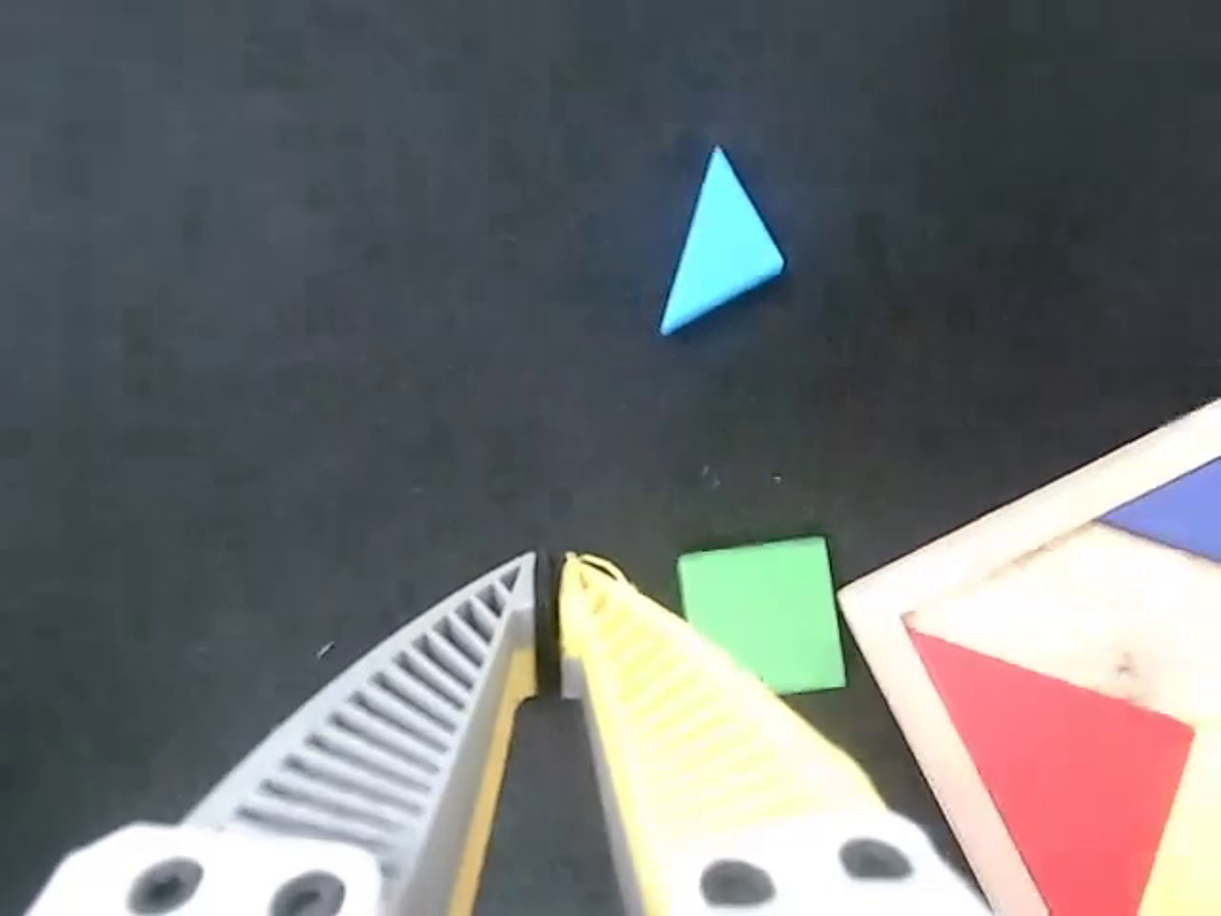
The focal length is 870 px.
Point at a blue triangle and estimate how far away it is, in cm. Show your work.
Pixel: (724, 245)
Edges: (686, 239), (783, 268)
Size in the image = sqrt((783 - 686)^2 + (268 - 239)^2) = 101 px
Physical size ≈ 2.5 cm
Depth = focal length * physical size / size in the image = 870 * 2.5 / 101 = 21.5 cm
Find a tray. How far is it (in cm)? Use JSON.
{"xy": [897, 582], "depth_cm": 20.9}
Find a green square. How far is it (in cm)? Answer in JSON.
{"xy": [764, 611], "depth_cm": 20.8}
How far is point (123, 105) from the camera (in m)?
0.23
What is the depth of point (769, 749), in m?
0.09
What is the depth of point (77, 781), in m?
0.22
